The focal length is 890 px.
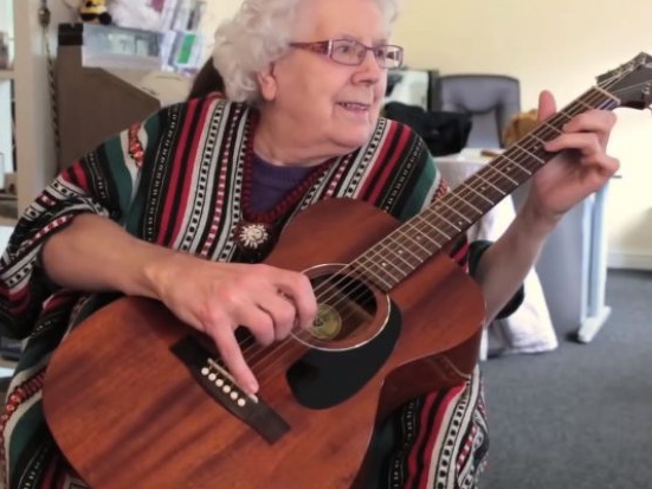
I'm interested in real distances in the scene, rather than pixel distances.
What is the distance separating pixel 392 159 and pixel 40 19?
0.93m

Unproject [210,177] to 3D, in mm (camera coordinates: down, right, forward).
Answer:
(-97, -167, 1278)

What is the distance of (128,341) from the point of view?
3.25 ft

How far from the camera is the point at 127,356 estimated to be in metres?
0.97

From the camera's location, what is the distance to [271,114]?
1346mm

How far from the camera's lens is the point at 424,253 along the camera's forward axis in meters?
1.08

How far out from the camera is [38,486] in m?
1.05

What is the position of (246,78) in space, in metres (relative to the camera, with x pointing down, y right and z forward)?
(-0.25, -0.12, 1.36)

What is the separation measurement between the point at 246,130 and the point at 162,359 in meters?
0.48

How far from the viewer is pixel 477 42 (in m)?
5.23

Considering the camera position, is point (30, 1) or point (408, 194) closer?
point (408, 194)

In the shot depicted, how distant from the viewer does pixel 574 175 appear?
44.1 inches

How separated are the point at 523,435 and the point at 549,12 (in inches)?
126

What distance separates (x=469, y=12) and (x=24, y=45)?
152 inches

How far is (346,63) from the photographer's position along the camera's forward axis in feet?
4.19

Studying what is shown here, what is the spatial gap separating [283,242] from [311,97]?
261 millimetres

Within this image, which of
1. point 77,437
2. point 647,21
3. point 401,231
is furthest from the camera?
point 647,21

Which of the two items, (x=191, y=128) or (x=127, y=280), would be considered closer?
(x=127, y=280)

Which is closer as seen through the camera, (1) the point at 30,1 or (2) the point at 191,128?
(2) the point at 191,128

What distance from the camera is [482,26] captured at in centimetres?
522

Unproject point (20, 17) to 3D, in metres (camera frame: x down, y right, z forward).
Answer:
(-0.46, -0.62, 1.80)

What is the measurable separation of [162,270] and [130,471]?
0.23 m

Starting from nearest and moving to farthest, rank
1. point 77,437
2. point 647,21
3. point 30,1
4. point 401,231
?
1. point 77,437
2. point 401,231
3. point 30,1
4. point 647,21
